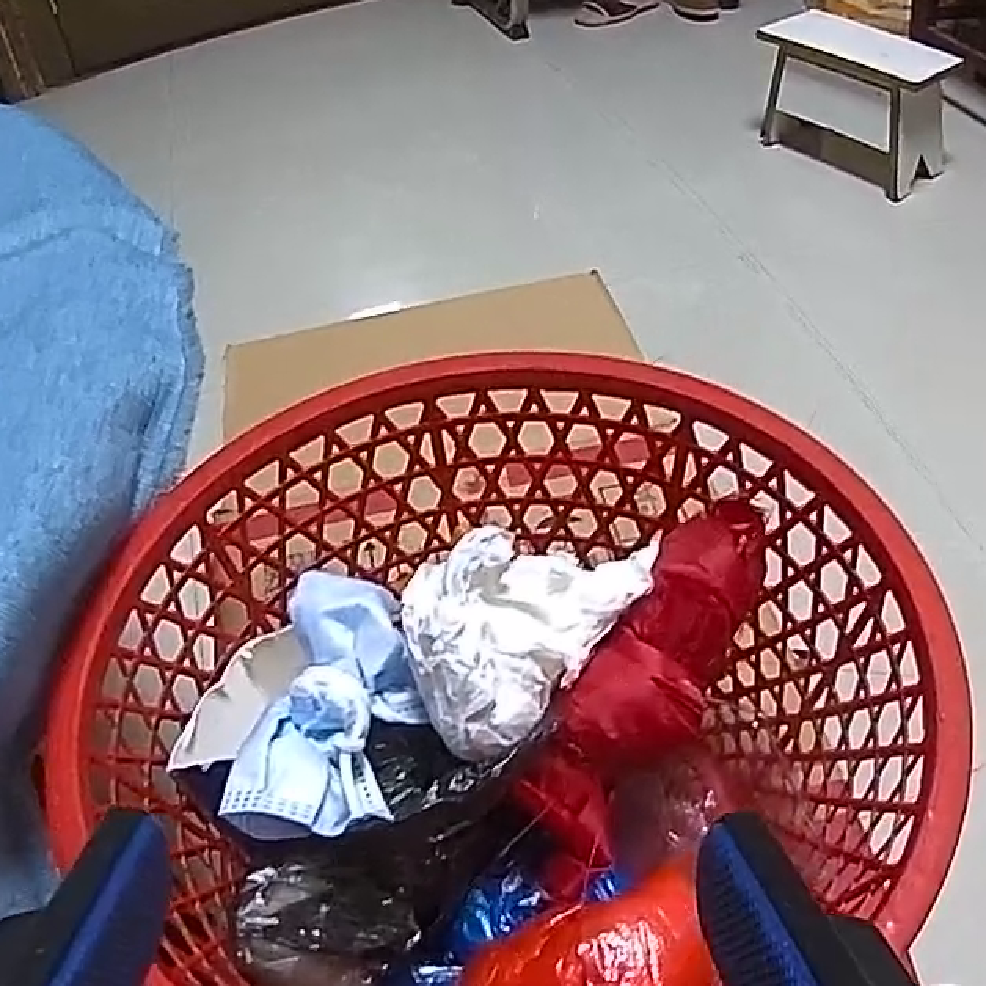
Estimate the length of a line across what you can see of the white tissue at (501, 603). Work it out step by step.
Real size ~ 4.6 cm
Opposite edges: (444, 558), (579, 666)
Size in the image = sqrt((579 - 444)**2 + (666 - 558)**2) = 173 px
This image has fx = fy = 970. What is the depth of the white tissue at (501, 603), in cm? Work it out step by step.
Depth = focal length * real size / size in the image = 970 * 4.6 / 173 = 25.8 cm
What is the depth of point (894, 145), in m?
1.301
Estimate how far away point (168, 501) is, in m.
0.294
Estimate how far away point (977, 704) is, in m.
0.793
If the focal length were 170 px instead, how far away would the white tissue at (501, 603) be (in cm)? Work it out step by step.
Depth = focal length * real size / size in the image = 170 * 4.6 / 173 = 4.5 cm
